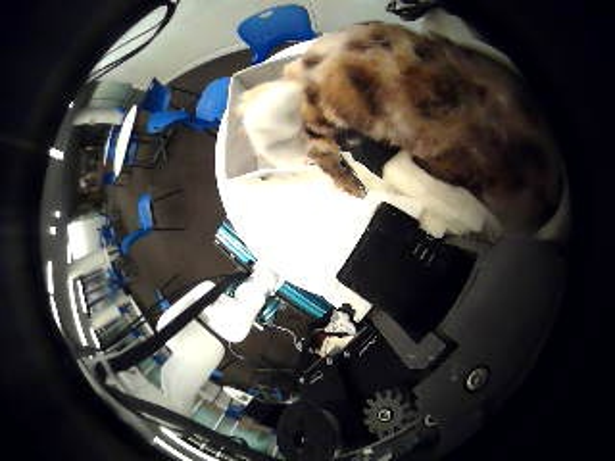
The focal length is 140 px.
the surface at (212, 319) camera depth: 0.3 metres
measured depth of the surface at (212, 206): 1.5 metres
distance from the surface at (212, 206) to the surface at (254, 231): 1.4 metres
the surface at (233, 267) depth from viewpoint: 1.6 metres
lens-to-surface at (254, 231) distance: 0.5 metres
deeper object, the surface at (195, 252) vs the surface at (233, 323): the surface at (195, 252)
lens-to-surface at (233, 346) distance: 1.9 metres
